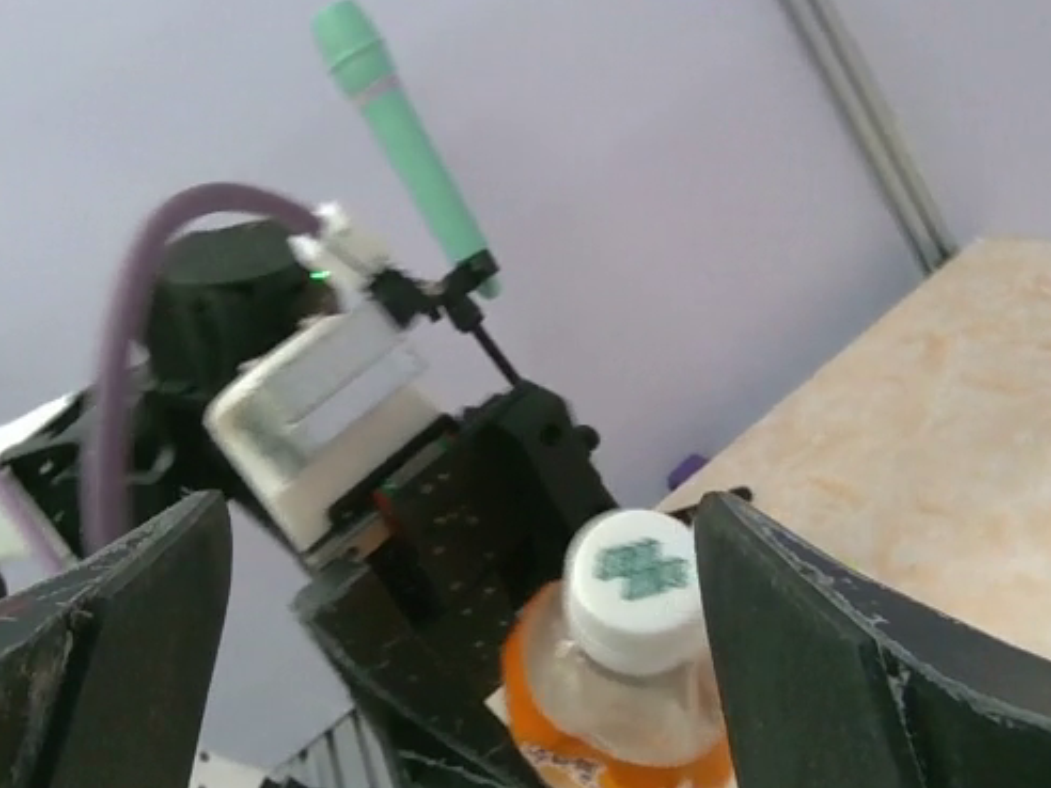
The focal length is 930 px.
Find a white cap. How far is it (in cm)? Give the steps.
Position in the image: (631, 560)
Opposite edges: (621, 510), (641, 676)
Span in pixels = √((641 - 621)² + (676 - 510)²) = 167 px
Real span ≈ 3.4 cm
Distance = focal length · real span / span in pixels = 930 · 3.4 / 167 = 18.9 cm
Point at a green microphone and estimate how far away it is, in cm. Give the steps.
Position in the image: (347, 37)
Opposite edges: (331, 5), (460, 258)
Span in pixels = √((460 - 331)² + (258 - 5)²) = 284 px
Real span ≈ 19.6 cm
Distance = focal length · real span / span in pixels = 930 · 19.6 / 284 = 64.2 cm
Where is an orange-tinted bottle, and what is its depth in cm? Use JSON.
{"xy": [618, 731], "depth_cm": 20.7}
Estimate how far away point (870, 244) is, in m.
0.948
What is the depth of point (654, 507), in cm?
93.0
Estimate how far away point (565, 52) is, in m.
0.829
